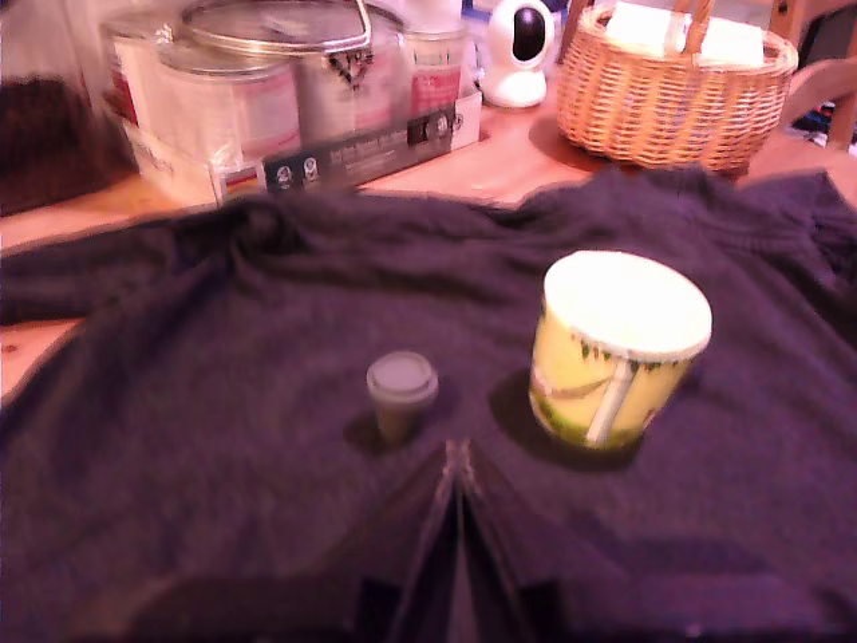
If I put my fingers on the left side of the yellow-green mug, from the camera's view, are they between the yellow-green mug and the small grey rimmed capsule at 403,391?
(A) yes
(B) no
A
Imagine a barrier running down the right edge of the frame. Which would be nearer to it sideways, the yellow-green mug or the small grey rimmed capsule at 403,391?
(A) the small grey rimmed capsule
(B) the yellow-green mug
B
